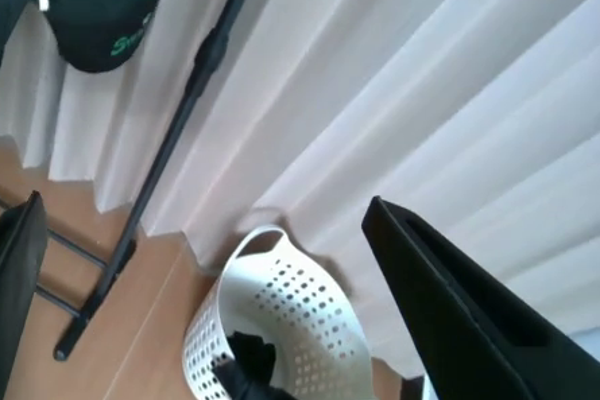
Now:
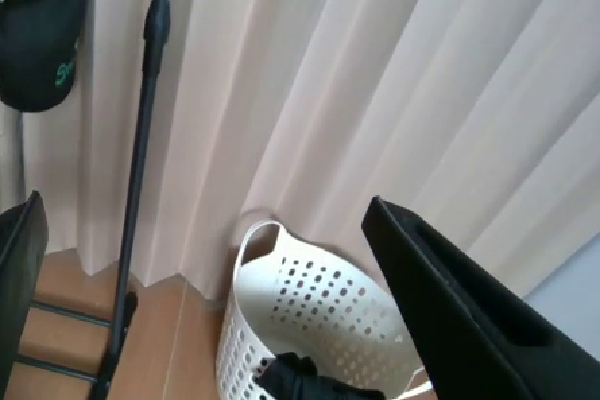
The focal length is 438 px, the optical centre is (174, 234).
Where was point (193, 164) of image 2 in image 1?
[222, 148]
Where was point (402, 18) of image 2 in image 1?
[472, 88]
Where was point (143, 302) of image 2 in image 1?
[141, 250]
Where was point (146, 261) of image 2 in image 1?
[155, 216]
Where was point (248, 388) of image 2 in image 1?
[205, 367]
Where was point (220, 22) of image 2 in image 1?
[288, 27]
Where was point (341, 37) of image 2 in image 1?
[405, 82]
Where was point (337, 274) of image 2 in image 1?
[322, 288]
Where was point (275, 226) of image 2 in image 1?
[279, 233]
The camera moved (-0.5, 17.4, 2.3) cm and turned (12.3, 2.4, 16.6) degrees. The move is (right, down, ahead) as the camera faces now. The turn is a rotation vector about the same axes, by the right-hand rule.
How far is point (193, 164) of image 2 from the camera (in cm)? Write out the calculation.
Same point in image 1: (222, 148)
Lens distortion: small
Corrected for the turn = (222, 148) rotated by (-12.3, -2.4, -16.6) degrees = (190, 235)
Disparity in y = 235 - 164 = 71 px
Pixels from centre = 235 - 234 = 1 px
Depth = (focal length * move down - pixels from centre * move ahead) / disparity = (438 * 17.4 - 1 * 2.3) / 71 = (7621.2 - 2.3) / 71 = 7618.9 / 71 = 107.3 cm
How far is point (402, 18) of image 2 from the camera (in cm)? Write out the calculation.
Same point in image 1: (472, 88)
Lens distortion: small
Corrected for the turn = (472, 88) rotated by (-12.3, -2.4, -16.6) degrees = (393, 120)
Disparity in y = 120 - 18 = 102 px
Pixels from centre = 120 - 234 = -114 px
Depth = (focal length * move down - pixels from centre * move ahead) / disparity = (438 * 17.4 - (-114) * 2.3) / 102 = (7621.2 - (-262.2)) / 102 = 7883.4 / 102 = 77.3 cm
